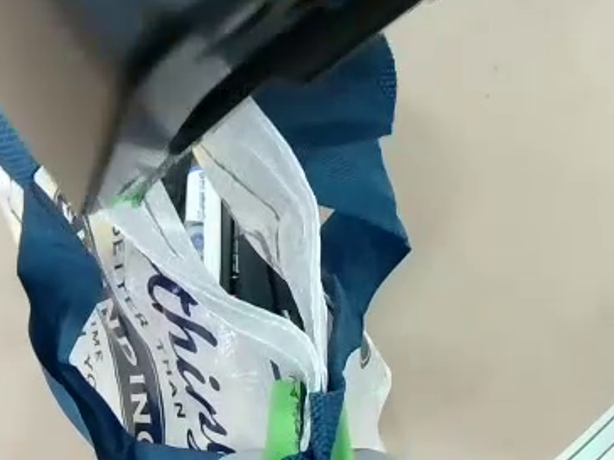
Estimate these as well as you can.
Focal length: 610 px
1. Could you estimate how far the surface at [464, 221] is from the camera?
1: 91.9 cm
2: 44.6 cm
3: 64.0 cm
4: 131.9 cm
2
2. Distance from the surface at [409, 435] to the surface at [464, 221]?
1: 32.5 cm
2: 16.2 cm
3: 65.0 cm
2
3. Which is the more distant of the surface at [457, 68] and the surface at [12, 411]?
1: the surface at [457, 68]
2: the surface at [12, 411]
1
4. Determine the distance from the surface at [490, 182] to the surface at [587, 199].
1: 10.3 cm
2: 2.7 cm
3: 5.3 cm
1
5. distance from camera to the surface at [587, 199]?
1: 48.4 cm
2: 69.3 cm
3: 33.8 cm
1
